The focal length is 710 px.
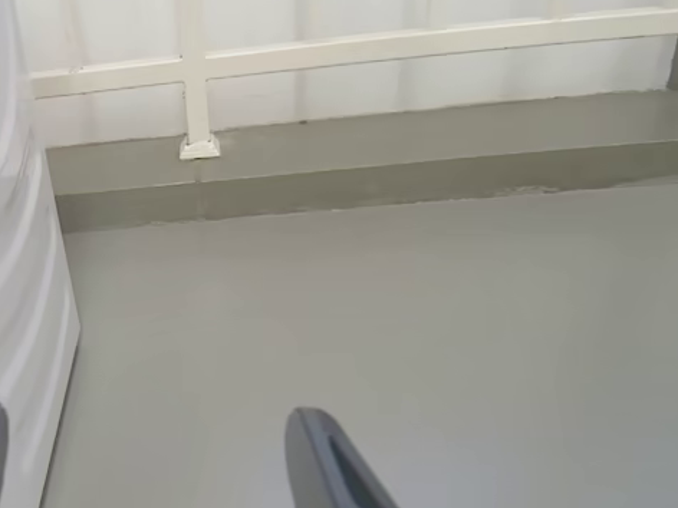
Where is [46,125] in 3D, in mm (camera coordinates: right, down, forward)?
(-503, -233, 1180)

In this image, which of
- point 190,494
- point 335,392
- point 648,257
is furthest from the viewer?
point 648,257

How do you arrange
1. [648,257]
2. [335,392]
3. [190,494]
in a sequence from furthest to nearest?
[648,257], [335,392], [190,494]

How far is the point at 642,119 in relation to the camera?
127.8 centimetres

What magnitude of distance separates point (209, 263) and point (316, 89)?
0.414 m

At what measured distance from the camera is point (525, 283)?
0.992 meters

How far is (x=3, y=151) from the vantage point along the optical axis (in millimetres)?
585

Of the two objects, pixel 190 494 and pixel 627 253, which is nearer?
pixel 190 494

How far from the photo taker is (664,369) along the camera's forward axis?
836 mm

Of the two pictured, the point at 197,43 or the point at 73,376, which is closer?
the point at 73,376

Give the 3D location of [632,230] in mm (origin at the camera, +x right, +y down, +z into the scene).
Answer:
(383, -28, 1110)

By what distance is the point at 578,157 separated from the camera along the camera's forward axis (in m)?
1.211

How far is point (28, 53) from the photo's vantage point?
3.581ft

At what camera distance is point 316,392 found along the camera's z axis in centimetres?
78.8

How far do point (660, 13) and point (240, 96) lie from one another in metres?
0.617

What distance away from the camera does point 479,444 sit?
0.730m

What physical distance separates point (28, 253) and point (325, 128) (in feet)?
2.469

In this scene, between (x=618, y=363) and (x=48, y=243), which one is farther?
(x=618, y=363)

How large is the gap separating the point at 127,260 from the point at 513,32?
0.656 meters

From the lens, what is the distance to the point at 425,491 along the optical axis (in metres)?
0.671

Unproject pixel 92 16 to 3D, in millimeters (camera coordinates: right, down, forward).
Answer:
(-385, -386, 1098)

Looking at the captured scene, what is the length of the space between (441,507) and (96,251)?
669 mm

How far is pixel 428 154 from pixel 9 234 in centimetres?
75.3
